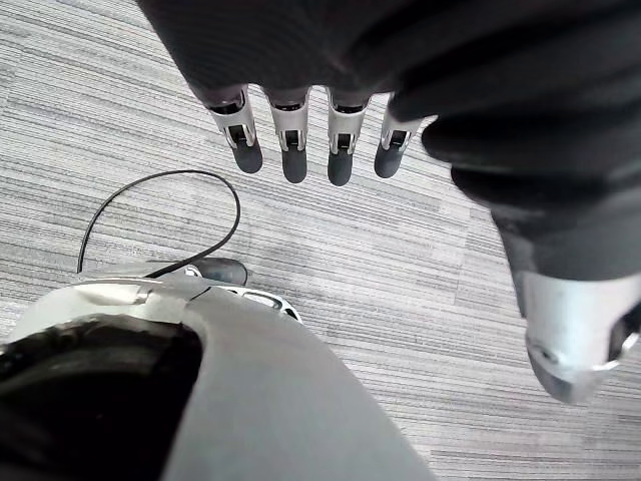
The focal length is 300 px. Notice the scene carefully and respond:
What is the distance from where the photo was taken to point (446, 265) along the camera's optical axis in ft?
2.315

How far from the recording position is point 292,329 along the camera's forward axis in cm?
13.8

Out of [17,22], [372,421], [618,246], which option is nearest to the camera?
[618,246]

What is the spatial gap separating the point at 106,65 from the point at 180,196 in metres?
0.257

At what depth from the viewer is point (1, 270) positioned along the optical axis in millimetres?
493

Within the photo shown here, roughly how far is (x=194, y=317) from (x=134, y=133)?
1.813ft

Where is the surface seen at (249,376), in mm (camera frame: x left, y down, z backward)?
(26, 41, -97)

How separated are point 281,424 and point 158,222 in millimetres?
566

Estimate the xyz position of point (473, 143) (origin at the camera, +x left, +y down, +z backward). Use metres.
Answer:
(-0.032, -0.023, -0.067)

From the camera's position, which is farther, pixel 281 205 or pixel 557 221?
pixel 281 205

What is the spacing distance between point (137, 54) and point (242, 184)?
0.289 meters

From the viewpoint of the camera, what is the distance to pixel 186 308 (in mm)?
143

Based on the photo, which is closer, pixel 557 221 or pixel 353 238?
pixel 557 221

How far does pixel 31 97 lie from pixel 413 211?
73.3 centimetres

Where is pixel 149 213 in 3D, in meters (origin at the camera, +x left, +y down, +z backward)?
(0.325, -0.064, -0.549)

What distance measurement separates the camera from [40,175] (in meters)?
0.508

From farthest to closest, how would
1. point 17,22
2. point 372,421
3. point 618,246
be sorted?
1. point 17,22
2. point 372,421
3. point 618,246

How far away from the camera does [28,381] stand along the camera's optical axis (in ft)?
0.305

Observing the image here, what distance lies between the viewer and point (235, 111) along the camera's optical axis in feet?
0.400

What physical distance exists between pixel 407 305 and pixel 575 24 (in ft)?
2.187

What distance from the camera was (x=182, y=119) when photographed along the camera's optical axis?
22.17 inches

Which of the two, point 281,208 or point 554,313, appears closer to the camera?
point 554,313

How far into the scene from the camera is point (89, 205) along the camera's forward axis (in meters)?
0.527
